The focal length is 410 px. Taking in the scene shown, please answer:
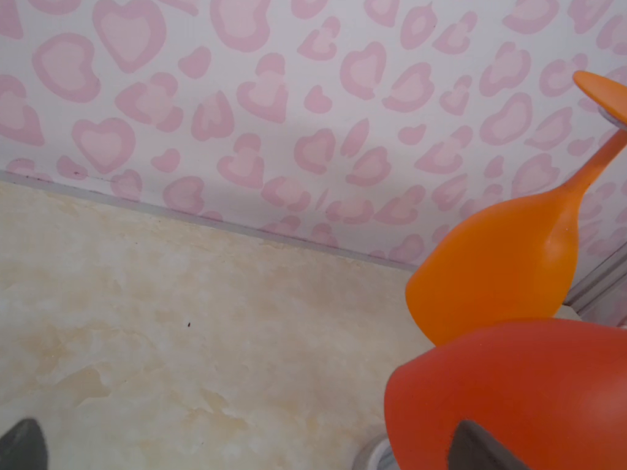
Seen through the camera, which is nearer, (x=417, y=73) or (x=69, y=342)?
(x=69, y=342)

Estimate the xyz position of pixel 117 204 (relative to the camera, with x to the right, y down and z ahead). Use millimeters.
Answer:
(-247, -36, 482)

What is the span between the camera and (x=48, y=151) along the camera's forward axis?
1.463ft

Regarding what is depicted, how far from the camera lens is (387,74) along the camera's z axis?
1.679 ft

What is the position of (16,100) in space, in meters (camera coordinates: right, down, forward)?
(-0.329, -0.140, 0.400)

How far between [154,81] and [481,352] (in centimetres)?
39.7

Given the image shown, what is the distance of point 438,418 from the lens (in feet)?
0.738

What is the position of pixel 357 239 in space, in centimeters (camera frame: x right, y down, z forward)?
(6.3, 0.5, 67.7)

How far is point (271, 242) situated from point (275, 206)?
0.051m

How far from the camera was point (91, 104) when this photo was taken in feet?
1.404

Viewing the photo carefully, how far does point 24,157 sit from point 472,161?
1.980 feet

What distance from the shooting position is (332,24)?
0.455m

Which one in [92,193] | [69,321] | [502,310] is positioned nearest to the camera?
[502,310]

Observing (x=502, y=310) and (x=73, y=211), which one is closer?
(x=502, y=310)

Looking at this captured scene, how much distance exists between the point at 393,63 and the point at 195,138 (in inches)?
9.99

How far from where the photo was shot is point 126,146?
47.0cm

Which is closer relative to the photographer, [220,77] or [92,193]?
[220,77]

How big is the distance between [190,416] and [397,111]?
1.359 ft

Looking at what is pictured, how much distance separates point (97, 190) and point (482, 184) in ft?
1.826

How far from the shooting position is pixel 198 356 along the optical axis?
1.294 feet

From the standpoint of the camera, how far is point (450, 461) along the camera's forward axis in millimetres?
103

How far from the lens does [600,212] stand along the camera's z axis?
0.779 metres

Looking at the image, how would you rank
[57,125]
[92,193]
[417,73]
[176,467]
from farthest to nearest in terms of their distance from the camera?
1. [417,73]
2. [92,193]
3. [57,125]
4. [176,467]
